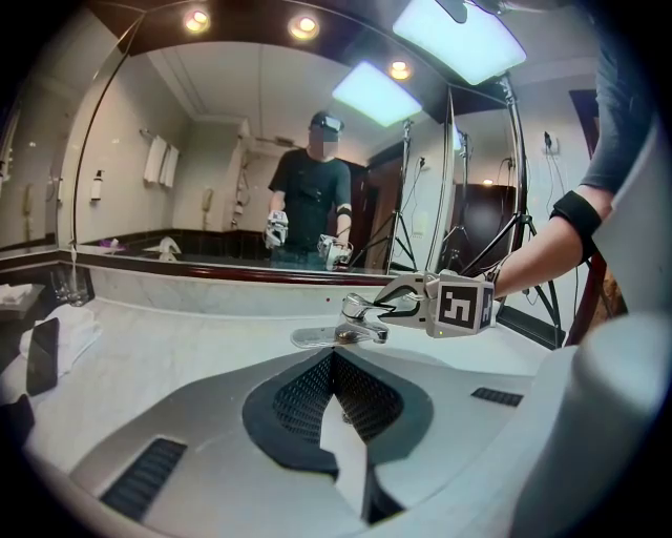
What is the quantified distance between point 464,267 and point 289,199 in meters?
1.099

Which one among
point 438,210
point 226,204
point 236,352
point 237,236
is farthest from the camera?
point 237,236

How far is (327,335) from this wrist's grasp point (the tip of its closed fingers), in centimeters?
28.0

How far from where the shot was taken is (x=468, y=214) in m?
0.685

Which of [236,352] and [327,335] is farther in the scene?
[327,335]

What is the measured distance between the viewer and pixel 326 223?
1.029 m

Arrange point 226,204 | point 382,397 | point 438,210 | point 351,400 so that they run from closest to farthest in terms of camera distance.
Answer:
point 382,397 → point 351,400 → point 438,210 → point 226,204

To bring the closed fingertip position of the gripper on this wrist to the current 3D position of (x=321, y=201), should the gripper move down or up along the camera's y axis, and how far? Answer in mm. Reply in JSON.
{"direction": "up", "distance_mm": 480}

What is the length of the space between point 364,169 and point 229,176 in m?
1.541

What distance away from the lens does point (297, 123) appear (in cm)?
136.8

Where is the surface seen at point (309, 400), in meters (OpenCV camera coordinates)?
(-0.012, 0.078, 0.076)

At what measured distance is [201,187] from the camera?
1.172 meters

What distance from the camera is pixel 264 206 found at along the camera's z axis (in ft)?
6.101

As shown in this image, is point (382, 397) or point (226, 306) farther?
point (226, 306)

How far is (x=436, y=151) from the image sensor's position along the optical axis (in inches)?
31.20

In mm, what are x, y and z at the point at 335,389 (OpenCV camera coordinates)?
(4, 87, 97)

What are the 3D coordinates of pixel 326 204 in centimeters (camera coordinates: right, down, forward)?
(-2.8, -41.3, 99.0)

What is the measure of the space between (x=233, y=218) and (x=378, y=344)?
2042mm

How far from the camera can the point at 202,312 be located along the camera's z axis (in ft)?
1.072

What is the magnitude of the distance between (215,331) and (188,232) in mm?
1544

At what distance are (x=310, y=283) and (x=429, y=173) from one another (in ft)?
3.508

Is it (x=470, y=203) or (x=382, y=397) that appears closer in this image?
(x=382, y=397)

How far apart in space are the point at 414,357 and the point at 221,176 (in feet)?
6.310

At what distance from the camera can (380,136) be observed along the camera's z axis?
4.154 ft

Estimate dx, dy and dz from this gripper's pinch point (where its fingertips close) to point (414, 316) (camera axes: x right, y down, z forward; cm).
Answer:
(13.8, 3.3, 14.0)

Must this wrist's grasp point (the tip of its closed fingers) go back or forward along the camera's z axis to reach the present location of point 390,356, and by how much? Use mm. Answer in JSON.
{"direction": "forward", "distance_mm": 196}

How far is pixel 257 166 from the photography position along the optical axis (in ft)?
5.476
